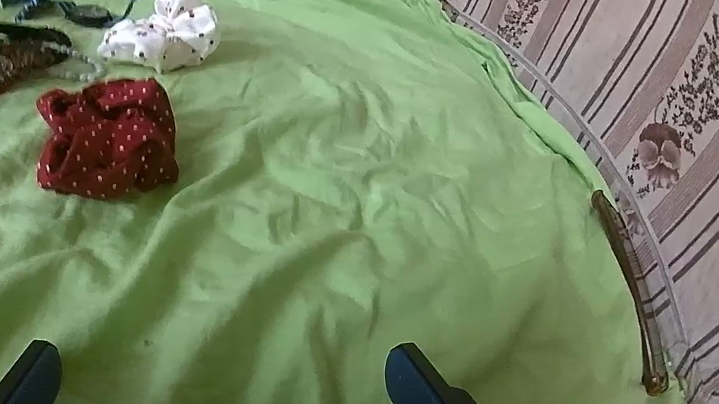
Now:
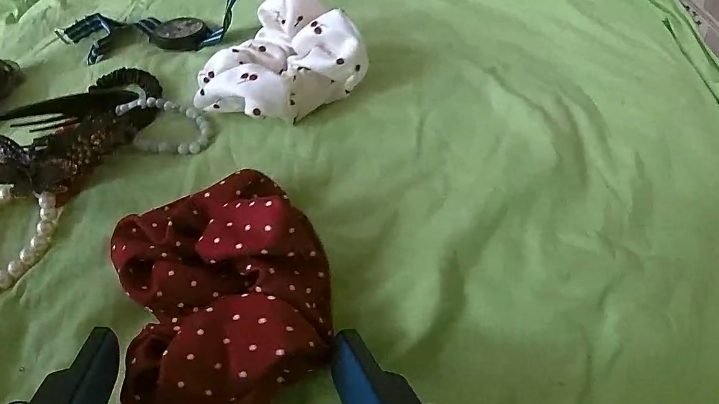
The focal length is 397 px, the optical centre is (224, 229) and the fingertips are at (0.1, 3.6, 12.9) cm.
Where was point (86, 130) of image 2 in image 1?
[23, 48]
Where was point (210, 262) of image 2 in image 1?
[105, 108]
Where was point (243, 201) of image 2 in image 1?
[130, 83]
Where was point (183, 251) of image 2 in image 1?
[88, 103]
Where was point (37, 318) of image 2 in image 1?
out of view
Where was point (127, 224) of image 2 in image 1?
[52, 91]
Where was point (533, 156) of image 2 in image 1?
[323, 103]
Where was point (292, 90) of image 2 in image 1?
[166, 49]
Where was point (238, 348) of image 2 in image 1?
[119, 138]
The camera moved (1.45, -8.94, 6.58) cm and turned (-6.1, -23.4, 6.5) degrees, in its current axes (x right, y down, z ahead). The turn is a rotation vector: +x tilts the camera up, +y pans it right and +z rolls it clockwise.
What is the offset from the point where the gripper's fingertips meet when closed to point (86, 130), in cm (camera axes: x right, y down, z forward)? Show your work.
Same point in image 1: (23, 48)
Lens distortion: too large to triangulate
Estimated depth ≈ 18.7 cm
Right of the camera ≈ -6.9 cm
Down from the camera ≈ -5.0 cm
Offset = (right, down, depth) - fingertips = (-6.9, -5.0, 18.7) - (0.1, 3.6, 12.9) = (-7.0, -8.6, 5.8) cm
If I closed now, would that point be between the fingertips? no
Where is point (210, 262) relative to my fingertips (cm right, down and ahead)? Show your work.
Same point in image 1: (105, 108)
Lens distortion: small
Corrected for the turn = (105, 108) rotated by (6.1, 23.4, -6.5) degrees = (254, 71)
Disparity in y = 71 - 262 = -191 px
Pixels from centre = 71 - 229 = -158 px
Depth = (focal length × move down - pixels from centre × move ahead) / disparity = (397 × (-8.94) - (-158) × 6.58) / (-191) = (-3549.18 - (-1039.64)) / (-191) = -2509.54 / (-191) = 13.1 cm
Right of the camera = (x - centre x) × depth / focal length = (210 - 224) × 13.1 / 397 = -0.5 cm
Down from the camera = (y - centre y) × depth / focal length = (262 - 229) × 13.1 / 397 = 1.1 cm
Offset = (right, down, depth) - fingertips = (-0.5, 1.1, 13.1) - (0.1, 3.6, 12.9) = (-0.6, -2.5, 0.2) cm
If I closed now, would that point be between the fingertips? no
